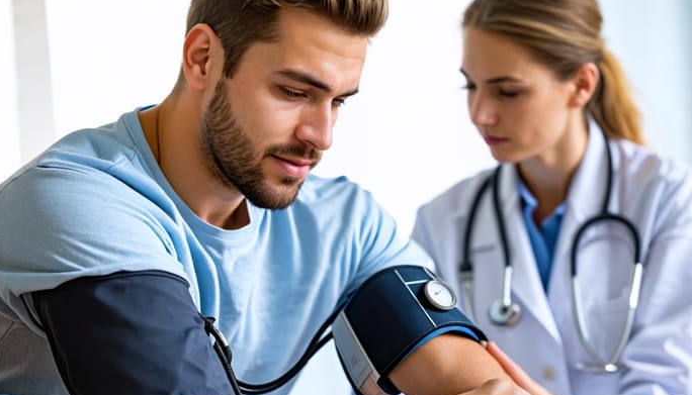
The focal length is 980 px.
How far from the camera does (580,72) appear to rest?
1804mm

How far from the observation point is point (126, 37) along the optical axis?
202 cm

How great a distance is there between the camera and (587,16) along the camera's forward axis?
181 centimetres

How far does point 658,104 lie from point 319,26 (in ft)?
7.20

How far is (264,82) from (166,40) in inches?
37.6

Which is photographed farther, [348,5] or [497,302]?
[497,302]

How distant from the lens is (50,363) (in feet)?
3.68

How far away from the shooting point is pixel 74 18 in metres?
1.98

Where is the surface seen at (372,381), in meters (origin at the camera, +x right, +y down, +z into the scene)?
(0.03, 0.23, 1.24)

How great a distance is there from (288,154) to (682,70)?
2268 mm

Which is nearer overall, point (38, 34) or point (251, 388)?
point (251, 388)

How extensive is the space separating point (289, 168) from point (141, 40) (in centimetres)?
98

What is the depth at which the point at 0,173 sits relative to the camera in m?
1.90

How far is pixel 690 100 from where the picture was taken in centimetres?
311

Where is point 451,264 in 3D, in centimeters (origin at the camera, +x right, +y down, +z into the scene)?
(20, 12, 183)

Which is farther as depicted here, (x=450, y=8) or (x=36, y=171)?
(x=450, y=8)

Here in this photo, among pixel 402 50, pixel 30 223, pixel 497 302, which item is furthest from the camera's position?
pixel 402 50

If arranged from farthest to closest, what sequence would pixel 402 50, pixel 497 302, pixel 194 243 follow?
pixel 402 50, pixel 497 302, pixel 194 243

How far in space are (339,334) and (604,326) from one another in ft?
2.07

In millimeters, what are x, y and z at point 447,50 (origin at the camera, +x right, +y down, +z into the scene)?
(256, -372, 2470)

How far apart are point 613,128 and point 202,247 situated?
1.02 metres

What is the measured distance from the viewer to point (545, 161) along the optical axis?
1.87m

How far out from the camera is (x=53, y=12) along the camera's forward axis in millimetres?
1964
